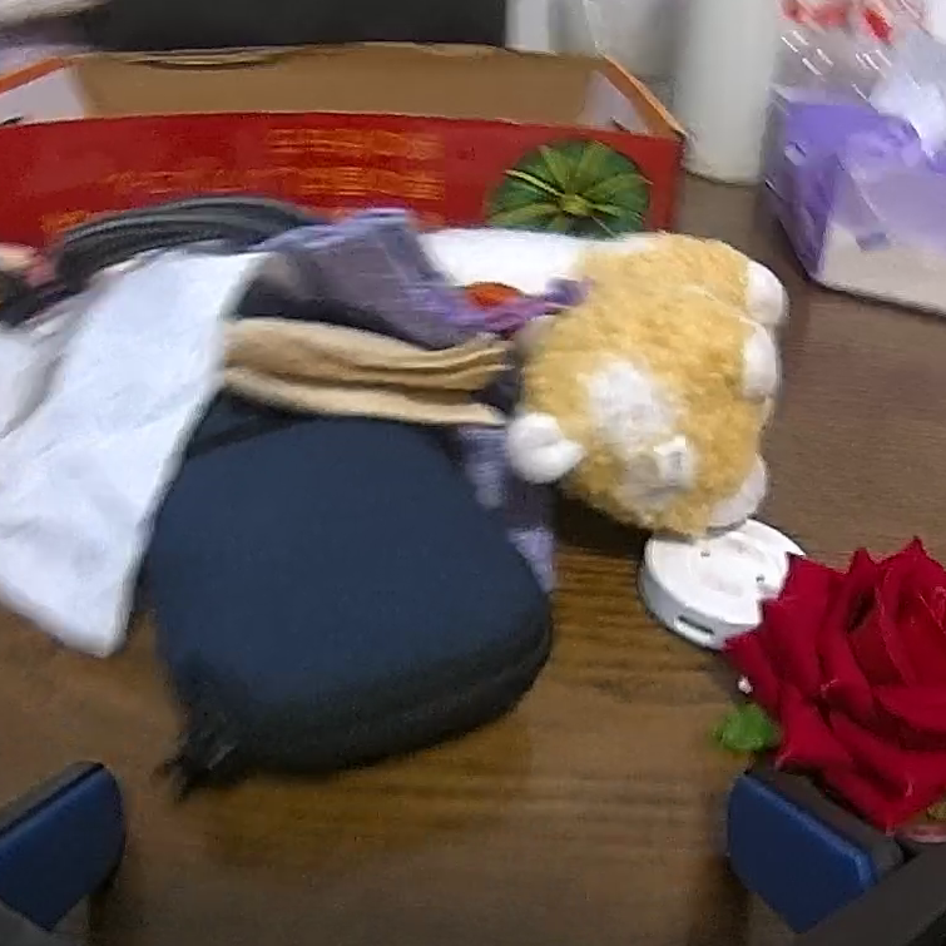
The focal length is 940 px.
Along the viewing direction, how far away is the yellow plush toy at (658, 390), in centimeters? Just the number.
18.5
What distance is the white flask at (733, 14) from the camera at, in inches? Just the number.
18.4
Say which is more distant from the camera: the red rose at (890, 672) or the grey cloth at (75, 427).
grey cloth
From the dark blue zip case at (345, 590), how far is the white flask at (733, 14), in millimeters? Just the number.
488
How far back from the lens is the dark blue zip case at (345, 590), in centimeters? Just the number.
16.0
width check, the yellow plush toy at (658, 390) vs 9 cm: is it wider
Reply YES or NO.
NO
